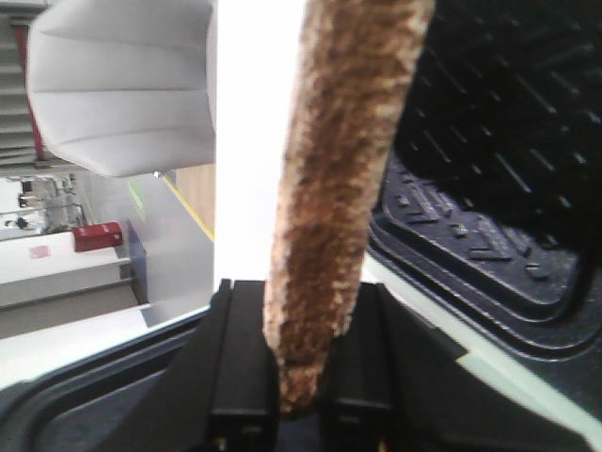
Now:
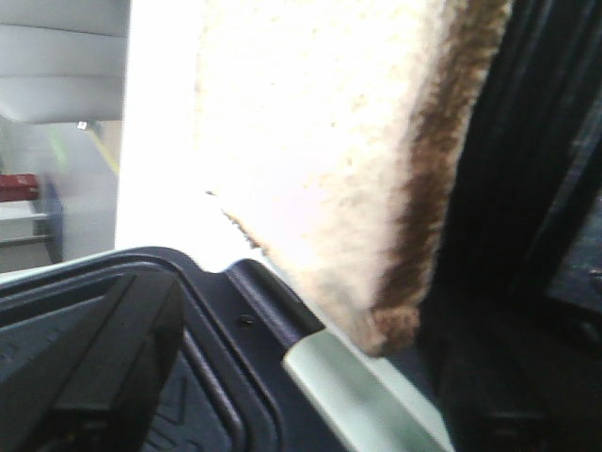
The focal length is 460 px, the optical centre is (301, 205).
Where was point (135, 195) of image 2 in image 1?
[234, 235]
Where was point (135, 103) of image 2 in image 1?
[229, 150]
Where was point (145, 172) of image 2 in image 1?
[242, 213]
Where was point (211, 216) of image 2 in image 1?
hidden
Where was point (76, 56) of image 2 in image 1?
[155, 112]
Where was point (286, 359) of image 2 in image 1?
hidden
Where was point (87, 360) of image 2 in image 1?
on the gripper
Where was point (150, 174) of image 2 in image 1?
[247, 214]
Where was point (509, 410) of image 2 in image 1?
on the gripper
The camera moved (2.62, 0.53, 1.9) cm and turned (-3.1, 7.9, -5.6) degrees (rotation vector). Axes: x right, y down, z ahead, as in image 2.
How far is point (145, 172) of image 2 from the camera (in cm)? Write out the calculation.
Match in image 1: (242, 213)
Lens distortion: small
Without the rotation = (242, 213) rotated by (3.1, -7.9, 5.6) degrees = (177, 179)
Disparity in x = 177 − 145 = 32 px
Pixels from centre = 177 − 301 = -124 px
Depth = (focal length × move right − pixels from centre × move ahead) ÷ disparity = (460 × 2.62 − (-124) × 1.9) ÷ 32 = (1205.2 − (-235.6)) ÷ 32 = 1440.8 ÷ 32 = 45.0 cm
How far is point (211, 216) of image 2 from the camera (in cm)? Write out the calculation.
Match in image 1: hidden, so can't triangulate
Depth ≈ 35.3 cm
